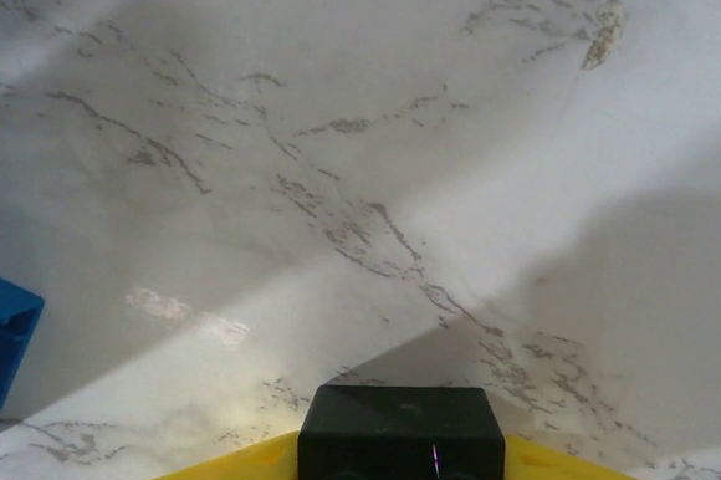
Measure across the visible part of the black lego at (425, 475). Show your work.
Real span ≈ 3.1 cm
Opposite edges: (298, 475), (504, 475)
Span in the image = 504 - 298 = 206 px
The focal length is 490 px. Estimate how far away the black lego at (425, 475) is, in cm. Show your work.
Depth = focal length · real span / span in the image = 490 · 3.1 / 206 = 7.4 cm
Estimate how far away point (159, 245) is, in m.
0.088
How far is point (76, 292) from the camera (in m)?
0.089
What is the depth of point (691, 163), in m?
0.085
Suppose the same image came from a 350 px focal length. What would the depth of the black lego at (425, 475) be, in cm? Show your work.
Depth = focal length · real span / span in the image = 350 · 3.1 / 206 = 5.3 cm
